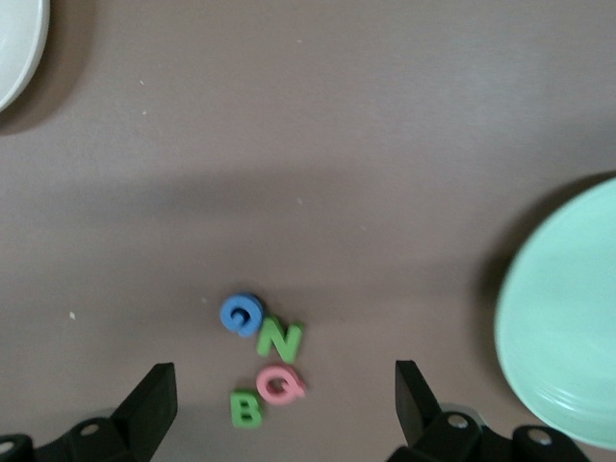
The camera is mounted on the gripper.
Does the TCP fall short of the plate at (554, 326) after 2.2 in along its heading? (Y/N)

Y

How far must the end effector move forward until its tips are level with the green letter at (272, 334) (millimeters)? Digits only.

119

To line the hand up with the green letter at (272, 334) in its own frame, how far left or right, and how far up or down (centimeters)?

left 1.7, down 3.2

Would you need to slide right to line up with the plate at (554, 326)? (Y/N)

Y

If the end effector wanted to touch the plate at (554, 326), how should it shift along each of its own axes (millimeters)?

right 189, down 21, forward 100

